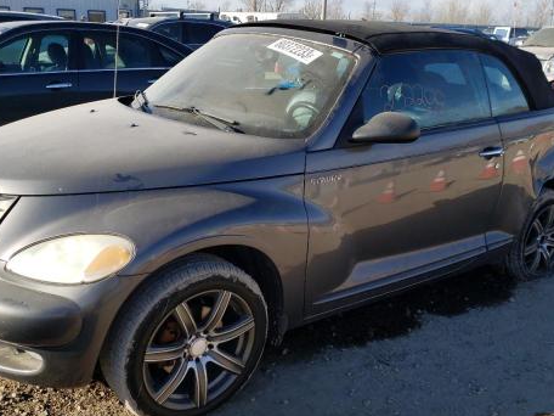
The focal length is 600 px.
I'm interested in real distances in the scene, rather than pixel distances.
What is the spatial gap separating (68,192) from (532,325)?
9.46 ft

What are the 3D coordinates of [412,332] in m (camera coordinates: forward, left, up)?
(3.57, -0.80, -0.74)

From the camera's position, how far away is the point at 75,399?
9.05 feet

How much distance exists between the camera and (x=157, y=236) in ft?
7.69

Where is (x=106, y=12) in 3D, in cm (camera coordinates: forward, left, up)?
(3922, 1114, 1273)

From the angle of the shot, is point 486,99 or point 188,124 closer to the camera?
point 188,124

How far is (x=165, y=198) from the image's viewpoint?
248cm

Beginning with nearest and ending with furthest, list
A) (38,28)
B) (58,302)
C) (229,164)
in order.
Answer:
1. (58,302)
2. (229,164)
3. (38,28)

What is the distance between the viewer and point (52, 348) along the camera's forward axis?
7.45 ft

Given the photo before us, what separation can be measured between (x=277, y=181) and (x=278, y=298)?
1.85 ft

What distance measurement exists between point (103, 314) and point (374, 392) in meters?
1.43

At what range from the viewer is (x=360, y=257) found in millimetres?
3132

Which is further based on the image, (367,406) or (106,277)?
(367,406)

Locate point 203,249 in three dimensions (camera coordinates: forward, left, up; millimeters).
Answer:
(2557, 312, -178)

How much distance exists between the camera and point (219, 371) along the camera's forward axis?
109 inches

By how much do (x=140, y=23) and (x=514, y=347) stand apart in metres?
12.0

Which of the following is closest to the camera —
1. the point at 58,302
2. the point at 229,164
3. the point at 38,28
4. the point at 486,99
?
the point at 58,302

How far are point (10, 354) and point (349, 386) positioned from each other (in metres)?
1.57

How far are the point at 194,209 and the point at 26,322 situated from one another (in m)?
0.76

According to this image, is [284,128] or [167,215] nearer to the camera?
[167,215]

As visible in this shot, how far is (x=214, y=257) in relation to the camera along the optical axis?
8.47 ft

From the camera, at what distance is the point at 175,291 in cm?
241

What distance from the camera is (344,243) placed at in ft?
9.88
